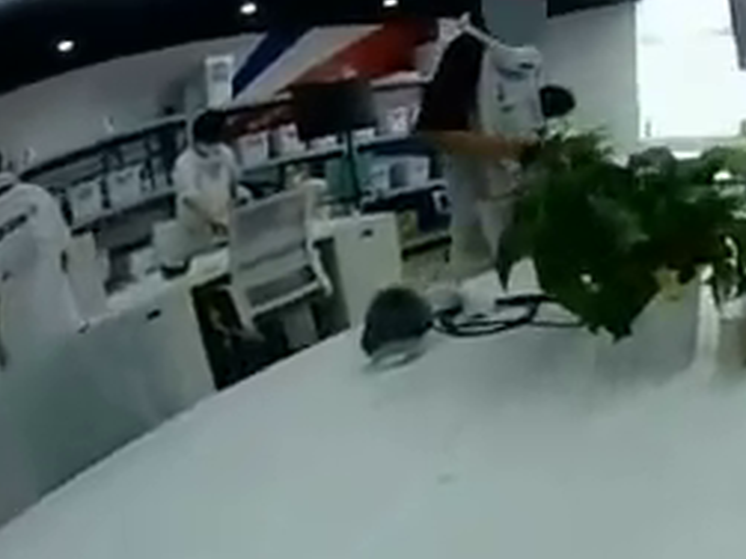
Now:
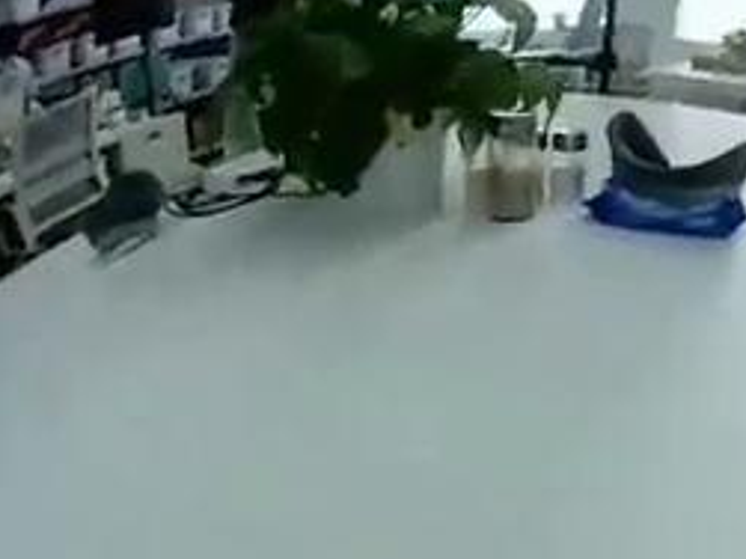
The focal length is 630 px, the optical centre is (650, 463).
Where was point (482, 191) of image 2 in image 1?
[737, 338]
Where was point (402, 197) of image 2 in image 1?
[664, 338]
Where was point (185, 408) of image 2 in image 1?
[519, 518]
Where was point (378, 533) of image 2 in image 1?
out of view
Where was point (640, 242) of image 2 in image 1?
out of view
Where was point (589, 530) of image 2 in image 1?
out of view
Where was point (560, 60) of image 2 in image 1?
out of view
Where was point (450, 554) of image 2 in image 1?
out of view
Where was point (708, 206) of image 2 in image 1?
out of view
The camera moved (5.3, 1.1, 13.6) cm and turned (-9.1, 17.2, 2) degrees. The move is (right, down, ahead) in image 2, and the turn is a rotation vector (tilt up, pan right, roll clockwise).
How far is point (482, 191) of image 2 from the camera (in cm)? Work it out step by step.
Same point in image 1: (737, 338)
Lens distortion: too large to triangulate
Depth by eye ≈ 65.7 cm
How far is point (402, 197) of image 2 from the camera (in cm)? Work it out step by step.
Same point in image 1: (664, 338)
Lens distortion: too large to triangulate
Depth by eye ≈ 63.1 cm
